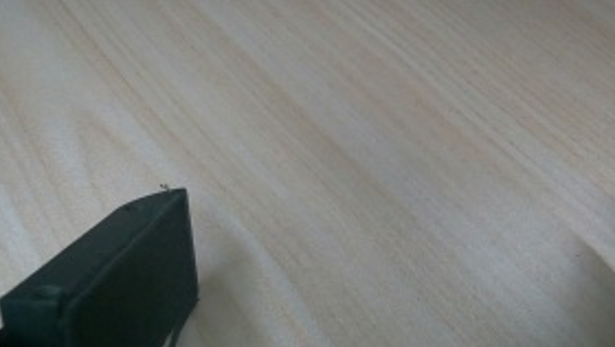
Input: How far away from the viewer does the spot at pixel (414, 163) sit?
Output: ~113 mm.
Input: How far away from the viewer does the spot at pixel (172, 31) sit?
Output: ~140 mm.
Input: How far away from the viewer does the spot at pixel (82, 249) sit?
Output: ~70 mm.
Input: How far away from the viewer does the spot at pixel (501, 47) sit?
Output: ~127 mm.
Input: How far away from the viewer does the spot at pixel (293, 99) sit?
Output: ~125 mm.
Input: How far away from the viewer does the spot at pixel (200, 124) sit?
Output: ~124 mm.
